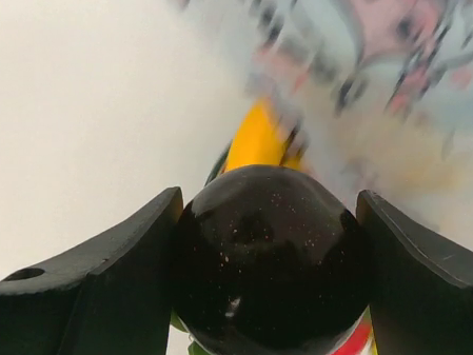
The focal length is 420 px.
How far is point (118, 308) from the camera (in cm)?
8.9
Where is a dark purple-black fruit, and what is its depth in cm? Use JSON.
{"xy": [271, 264], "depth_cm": 11.3}
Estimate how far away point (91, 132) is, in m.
0.31
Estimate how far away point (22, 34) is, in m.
0.30
